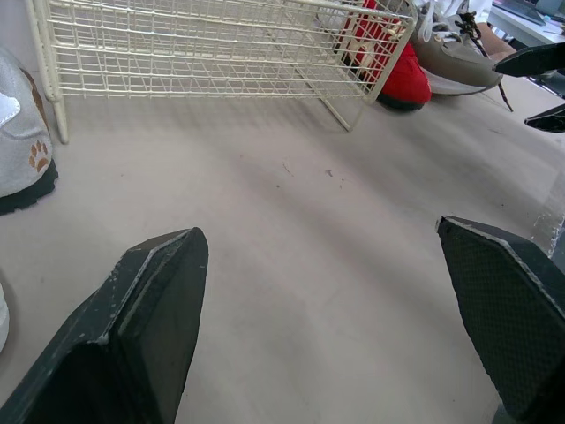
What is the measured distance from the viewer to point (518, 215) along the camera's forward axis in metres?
0.303

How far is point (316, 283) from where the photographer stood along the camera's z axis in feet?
0.620

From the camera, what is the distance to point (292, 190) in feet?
0.778

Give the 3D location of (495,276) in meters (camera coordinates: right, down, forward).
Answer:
(0.044, 0.014, 0.073)

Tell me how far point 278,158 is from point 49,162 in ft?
0.468

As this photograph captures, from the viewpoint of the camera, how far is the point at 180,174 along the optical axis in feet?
0.710

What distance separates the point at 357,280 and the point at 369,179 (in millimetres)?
101

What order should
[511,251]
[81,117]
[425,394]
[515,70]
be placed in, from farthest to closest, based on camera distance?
1. [515,70]
2. [81,117]
3. [425,394]
4. [511,251]

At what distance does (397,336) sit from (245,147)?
0.160 m

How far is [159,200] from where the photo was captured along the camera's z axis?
19.8cm

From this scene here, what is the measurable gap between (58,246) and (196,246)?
0.365 feet

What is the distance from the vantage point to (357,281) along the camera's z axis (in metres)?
0.198

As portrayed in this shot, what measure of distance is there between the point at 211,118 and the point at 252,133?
0.109ft

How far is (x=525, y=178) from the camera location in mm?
355

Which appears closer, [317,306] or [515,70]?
[317,306]

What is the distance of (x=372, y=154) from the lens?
0.300 m

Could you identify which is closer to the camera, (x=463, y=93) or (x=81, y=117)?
(x=81, y=117)

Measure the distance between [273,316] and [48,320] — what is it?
95mm

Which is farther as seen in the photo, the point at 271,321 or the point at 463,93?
the point at 463,93

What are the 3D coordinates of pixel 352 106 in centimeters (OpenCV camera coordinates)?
(6.6, -10.5, 34.8)

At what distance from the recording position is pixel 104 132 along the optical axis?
0.721ft

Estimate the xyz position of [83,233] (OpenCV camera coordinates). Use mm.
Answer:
(-100, 11, 169)

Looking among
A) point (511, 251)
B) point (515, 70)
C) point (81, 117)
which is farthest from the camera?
point (515, 70)
